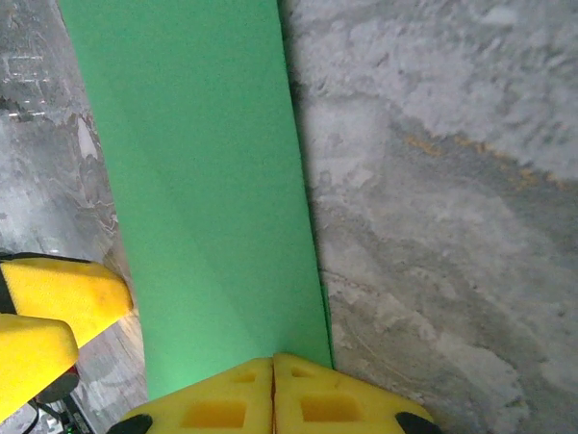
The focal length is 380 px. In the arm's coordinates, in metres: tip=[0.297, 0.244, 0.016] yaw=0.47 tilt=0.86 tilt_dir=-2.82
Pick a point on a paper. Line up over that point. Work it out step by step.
Paper: pixel (202, 191)
Where the gripper would land: (279, 371)
Error right in the picture ≈ -0.024 m
Error up in the picture ≈ 0.043 m
Picture right, in the arm's axes = (cos(yaw), sin(yaw)) = (cos(0.47), sin(0.47)) = (0.892, 0.453)
Picture up, in the arm's axes = (-sin(yaw), cos(yaw)) = (-0.453, 0.892)
Move = error right * picture right + error up * picture up = -0.024 * (0.892, 0.453) + 0.043 * (-0.453, 0.892) = (-0.041, 0.027) m
Target = tip + move = (0.297, 0.244) + (-0.041, 0.027) = (0.256, 0.271) m
Length of the move = sqrt((-0.041)^2 + 0.027^2) = 0.049 m
Lined up before the move (within 0.02 m)? 0.049 >= 0.02, so no
